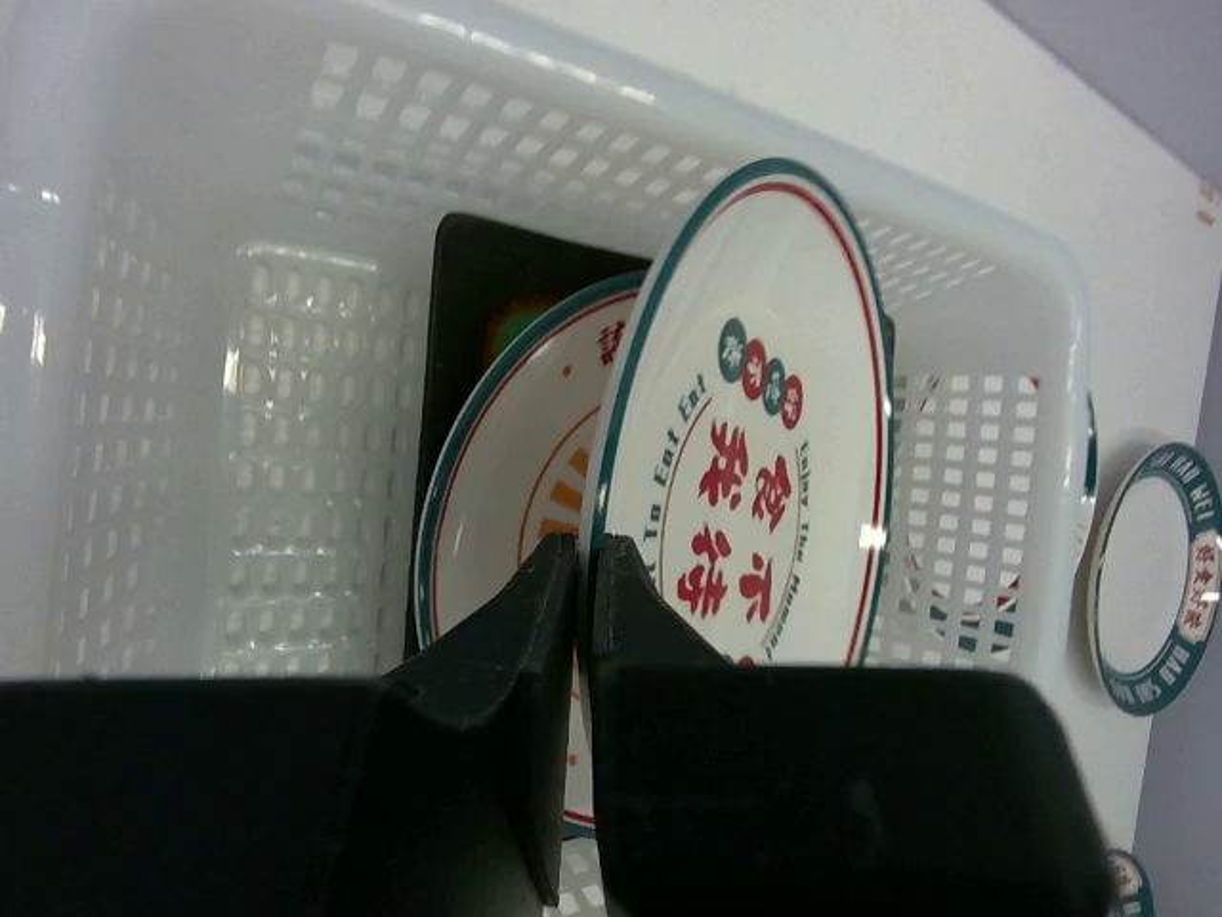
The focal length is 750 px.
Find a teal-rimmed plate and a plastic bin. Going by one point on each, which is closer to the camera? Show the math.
Teal-rimmed plate: at (1152, 600), depth ≈ 55.6 cm
Plastic bin: at (231, 176), depth ≈ 19.2 cm
Compare the depths: 19.2 < 55.6
Closer: plastic bin
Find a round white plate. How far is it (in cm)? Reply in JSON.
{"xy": [739, 453], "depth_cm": 21.2}
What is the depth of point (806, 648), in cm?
24.8
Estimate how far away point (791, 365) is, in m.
0.226
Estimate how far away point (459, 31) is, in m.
0.159
